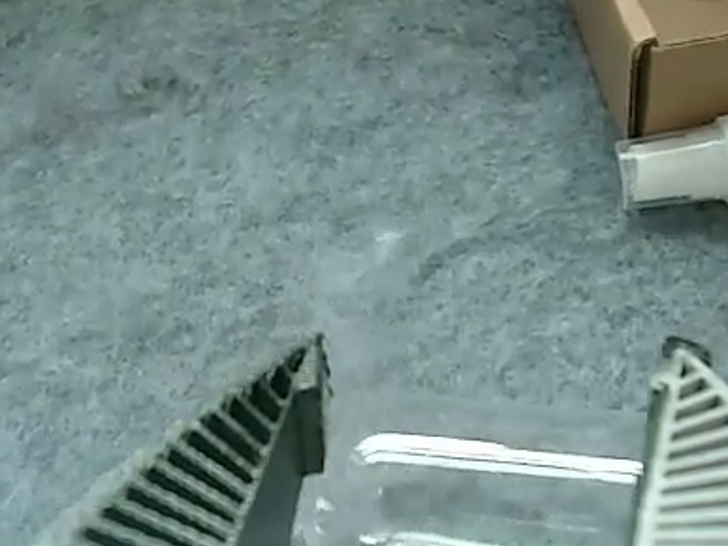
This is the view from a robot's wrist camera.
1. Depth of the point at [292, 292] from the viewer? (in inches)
It's about 9 inches away.
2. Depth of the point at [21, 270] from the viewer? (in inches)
It's about 10 inches away.
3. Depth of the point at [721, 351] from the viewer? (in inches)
It's about 8 inches away.
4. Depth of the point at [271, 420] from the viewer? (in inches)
It's about 5 inches away.
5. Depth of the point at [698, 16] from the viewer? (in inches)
It's about 10 inches away.
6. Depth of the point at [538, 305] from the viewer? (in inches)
It's about 8 inches away.
